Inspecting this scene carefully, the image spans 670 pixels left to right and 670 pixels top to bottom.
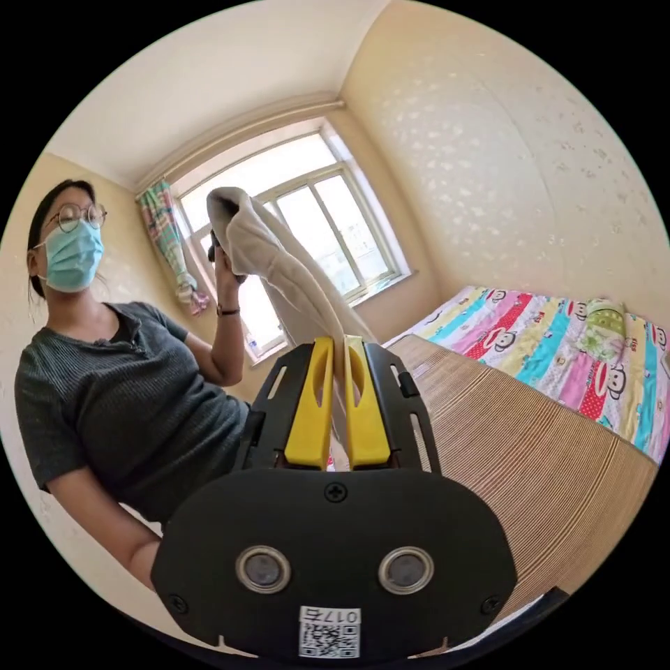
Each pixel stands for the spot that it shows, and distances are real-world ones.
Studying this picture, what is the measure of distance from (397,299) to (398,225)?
0.752 meters

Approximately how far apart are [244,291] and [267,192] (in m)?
1.047

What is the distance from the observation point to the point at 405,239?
1737mm

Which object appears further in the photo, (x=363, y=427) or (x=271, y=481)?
(x=363, y=427)

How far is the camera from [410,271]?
5.991 ft

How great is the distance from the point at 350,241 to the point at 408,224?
630 mm

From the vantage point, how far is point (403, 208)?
1.636 m

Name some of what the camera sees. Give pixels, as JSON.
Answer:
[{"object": "person", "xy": [118, 391]}]

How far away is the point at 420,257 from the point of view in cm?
180.4

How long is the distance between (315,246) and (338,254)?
0.802 ft

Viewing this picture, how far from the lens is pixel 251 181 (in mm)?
1475

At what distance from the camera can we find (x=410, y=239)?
5.710 feet

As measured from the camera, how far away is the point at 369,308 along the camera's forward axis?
187.5 centimetres

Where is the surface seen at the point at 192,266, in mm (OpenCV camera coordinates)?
(-1275, -694, 1402)

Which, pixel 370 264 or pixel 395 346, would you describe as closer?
pixel 395 346

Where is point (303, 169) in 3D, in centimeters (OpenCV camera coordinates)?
(-32.5, -182.1, 153.8)

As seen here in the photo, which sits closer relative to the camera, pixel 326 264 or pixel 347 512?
pixel 347 512

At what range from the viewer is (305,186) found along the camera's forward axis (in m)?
1.620
